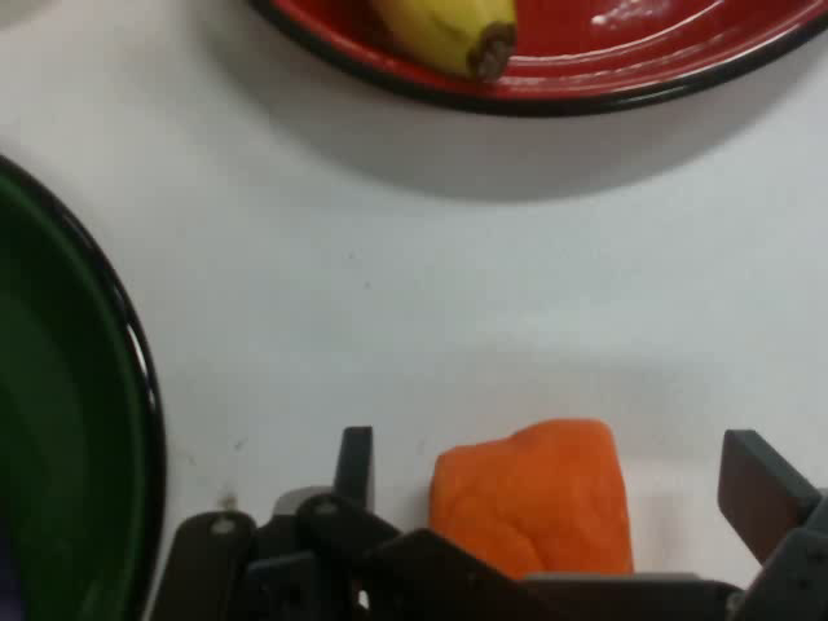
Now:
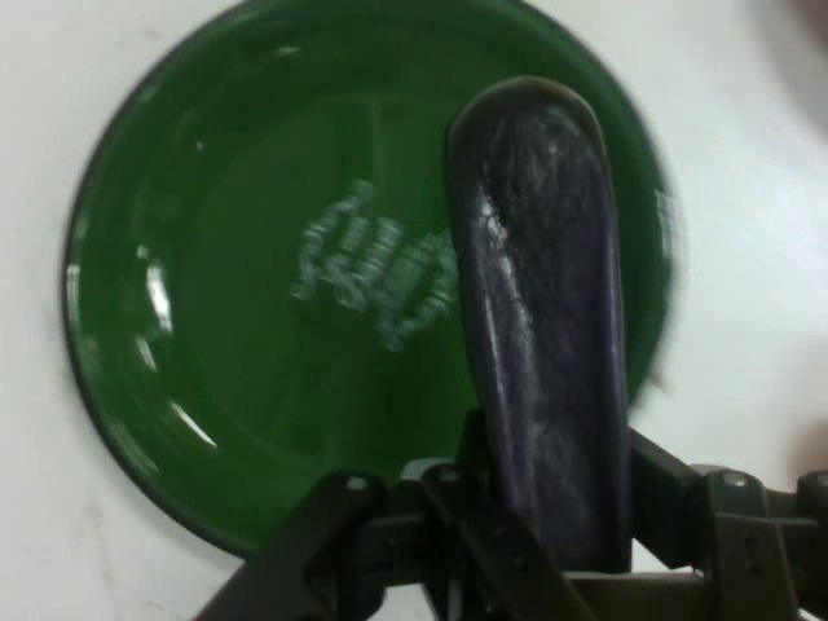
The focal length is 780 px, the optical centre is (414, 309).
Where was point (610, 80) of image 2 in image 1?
[35, 192]
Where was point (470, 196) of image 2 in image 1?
moved
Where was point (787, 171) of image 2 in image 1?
[314, 223]
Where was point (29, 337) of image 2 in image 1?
out of view
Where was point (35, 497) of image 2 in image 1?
out of view
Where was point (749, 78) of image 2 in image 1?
[245, 131]
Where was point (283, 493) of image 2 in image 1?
out of view
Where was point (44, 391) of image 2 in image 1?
out of view
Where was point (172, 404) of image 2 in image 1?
out of view
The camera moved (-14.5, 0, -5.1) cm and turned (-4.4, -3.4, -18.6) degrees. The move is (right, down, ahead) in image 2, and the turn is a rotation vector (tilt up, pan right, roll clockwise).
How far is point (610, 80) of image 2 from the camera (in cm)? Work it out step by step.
Match in image 1: (35, 192)
Lens distortion: small
Without the rotation = (35, 192) rotated by (4.4, 3.4, 18.6) degrees = (149, 27)
Parallax in x = 149 - 610 = -461 px
Pixels from centre = 149 - 414 = -265 px
Depth = (focal length * move right - pixels from centre * move ahead) / parallax = (780 * (-14.5) - (-265) * (-5.1)) / (-461) = (-11310 - 1351.5) / (-461) = -12661.5 / (-461) = 27.5 cm
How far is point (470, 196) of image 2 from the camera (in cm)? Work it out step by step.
Match in image 1: it moved, so can't triangulate
Estimated depth: about 14.9 cm
